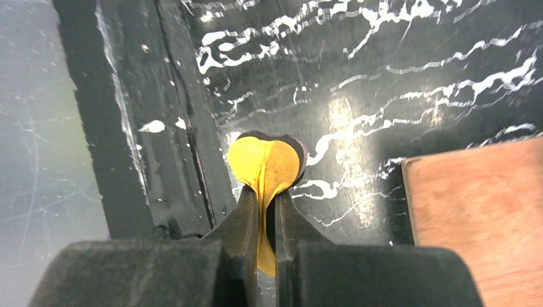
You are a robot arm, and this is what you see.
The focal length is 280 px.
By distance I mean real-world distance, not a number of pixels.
Between pixel [438, 209] and pixel [117, 38], what's the distance? No need to be exact.
Answer: About 39 centimeters
Is pixel [118, 251] farther from the camera than pixel [438, 209]?
Answer: No
Guess how far pixel [221, 229] is from the lens. No need to be exact.
Answer: About 9 centimeters
